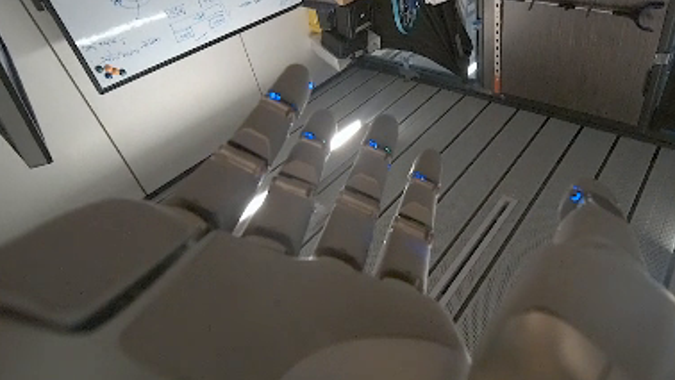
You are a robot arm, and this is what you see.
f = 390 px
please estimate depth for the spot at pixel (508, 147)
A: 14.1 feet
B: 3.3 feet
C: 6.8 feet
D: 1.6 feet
C
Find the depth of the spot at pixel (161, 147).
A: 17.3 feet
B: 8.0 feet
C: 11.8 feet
B
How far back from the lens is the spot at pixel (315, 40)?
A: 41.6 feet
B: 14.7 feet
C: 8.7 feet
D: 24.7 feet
C
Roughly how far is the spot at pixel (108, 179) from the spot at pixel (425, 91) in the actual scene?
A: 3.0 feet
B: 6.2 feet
B
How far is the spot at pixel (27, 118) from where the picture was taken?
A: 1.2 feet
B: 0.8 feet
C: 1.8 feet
C
